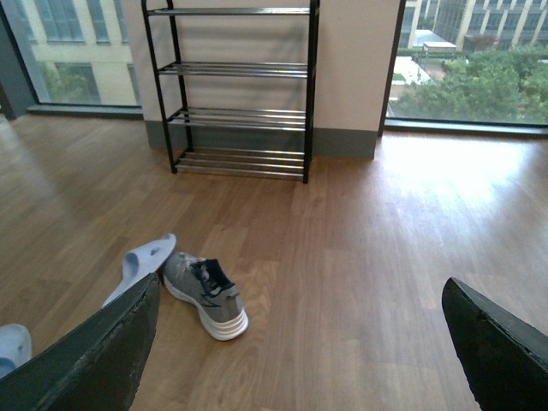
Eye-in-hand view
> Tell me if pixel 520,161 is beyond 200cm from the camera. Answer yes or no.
no
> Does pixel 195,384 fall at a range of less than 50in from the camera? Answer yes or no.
yes
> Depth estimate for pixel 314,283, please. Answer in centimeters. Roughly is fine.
81cm
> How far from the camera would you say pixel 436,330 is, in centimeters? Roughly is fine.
70cm
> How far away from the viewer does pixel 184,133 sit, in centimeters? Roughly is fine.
147cm
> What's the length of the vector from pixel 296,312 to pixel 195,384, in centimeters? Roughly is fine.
25cm
